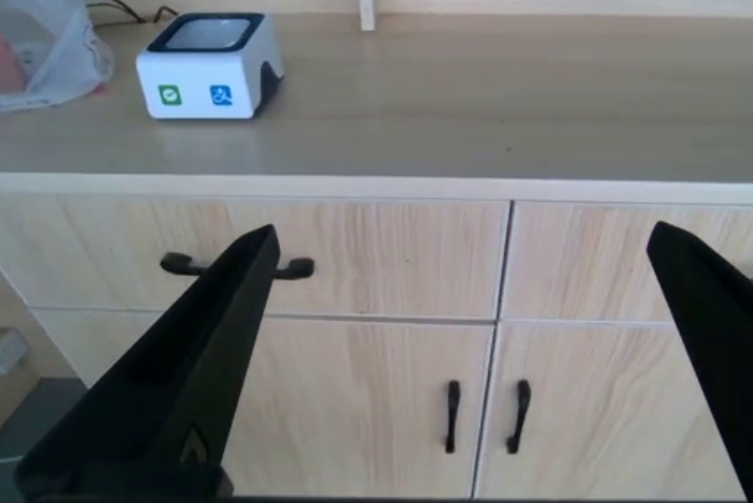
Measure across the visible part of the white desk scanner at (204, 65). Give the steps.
Real size ≈ 13.1 cm
Edge pixels: (136, 65), (282, 65)
Size in the image = 282 − 136 = 146 px
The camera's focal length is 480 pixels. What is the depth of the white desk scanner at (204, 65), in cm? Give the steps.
Depth = focal length × real size ÷ size in the image = 480 × 13.1 ÷ 146 = 43.1 cm
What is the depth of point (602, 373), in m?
0.508
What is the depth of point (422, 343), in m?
0.475
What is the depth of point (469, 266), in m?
0.406
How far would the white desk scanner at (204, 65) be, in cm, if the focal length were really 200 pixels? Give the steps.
Depth = focal length × real size ÷ size in the image = 200 × 13.1 ÷ 146 = 17.9 cm
